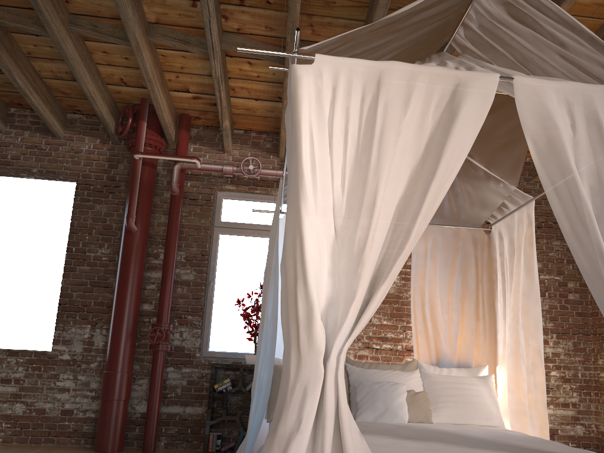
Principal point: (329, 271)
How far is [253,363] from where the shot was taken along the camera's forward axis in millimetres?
5053

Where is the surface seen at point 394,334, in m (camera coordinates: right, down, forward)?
(0.71, 0.66, 5.51)

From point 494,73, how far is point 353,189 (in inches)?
30.9

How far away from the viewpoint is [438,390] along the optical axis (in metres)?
3.90

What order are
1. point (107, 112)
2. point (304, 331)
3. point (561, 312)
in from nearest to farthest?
1. point (304, 331)
2. point (107, 112)
3. point (561, 312)

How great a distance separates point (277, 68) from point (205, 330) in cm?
302

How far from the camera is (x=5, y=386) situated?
16.4 feet

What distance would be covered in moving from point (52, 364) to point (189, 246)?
173 cm

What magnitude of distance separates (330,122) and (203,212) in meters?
3.67

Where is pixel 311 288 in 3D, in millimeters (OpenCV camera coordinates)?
(-61, 61, 1894)

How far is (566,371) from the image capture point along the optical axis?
567 centimetres

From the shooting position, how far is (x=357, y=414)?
3.61m

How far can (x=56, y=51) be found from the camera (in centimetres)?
449

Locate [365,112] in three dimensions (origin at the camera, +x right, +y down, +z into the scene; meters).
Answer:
(0.15, -0.64, 2.10)

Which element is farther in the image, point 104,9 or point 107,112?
point 107,112

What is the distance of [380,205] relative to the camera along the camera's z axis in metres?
2.01

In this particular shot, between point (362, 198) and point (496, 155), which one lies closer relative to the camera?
point (362, 198)

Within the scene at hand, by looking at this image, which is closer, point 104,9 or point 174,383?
point 104,9

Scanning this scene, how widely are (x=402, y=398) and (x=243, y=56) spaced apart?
3119 mm

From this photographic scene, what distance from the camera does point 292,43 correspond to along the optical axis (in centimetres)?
385

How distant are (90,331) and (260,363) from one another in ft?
8.61

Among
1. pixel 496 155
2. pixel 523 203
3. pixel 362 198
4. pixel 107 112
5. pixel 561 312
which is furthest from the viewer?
pixel 561 312

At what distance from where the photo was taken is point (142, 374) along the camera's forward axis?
5.15m
